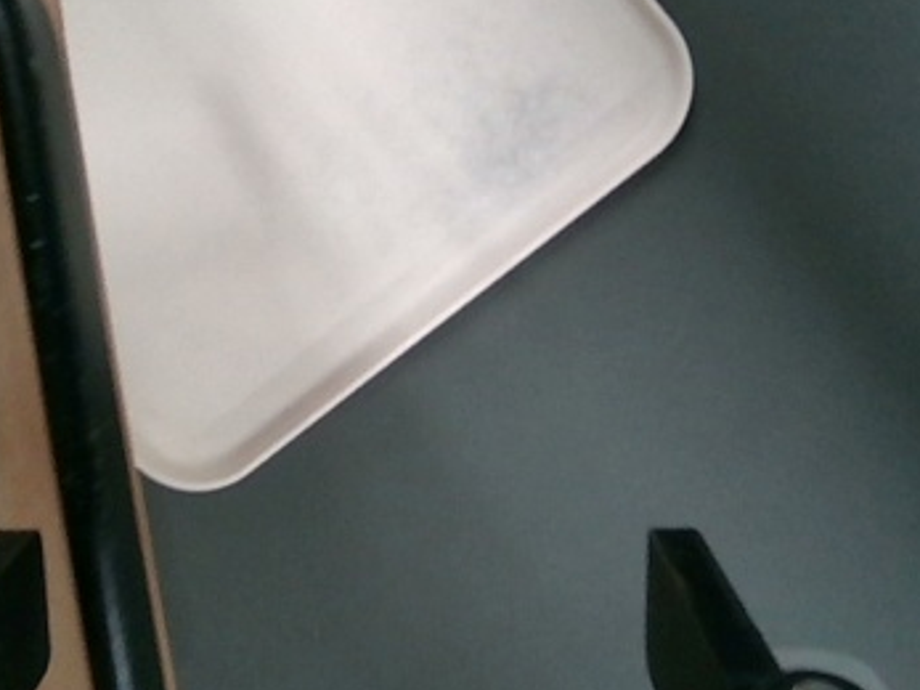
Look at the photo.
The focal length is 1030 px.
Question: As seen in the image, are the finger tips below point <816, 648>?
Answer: No

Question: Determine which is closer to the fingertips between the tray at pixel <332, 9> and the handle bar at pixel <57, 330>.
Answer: The handle bar

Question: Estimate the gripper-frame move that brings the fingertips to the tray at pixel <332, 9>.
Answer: 18 mm to the left, 94 mm up, 253 mm forward

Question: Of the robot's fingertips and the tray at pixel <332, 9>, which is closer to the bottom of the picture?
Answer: The robot's fingertips

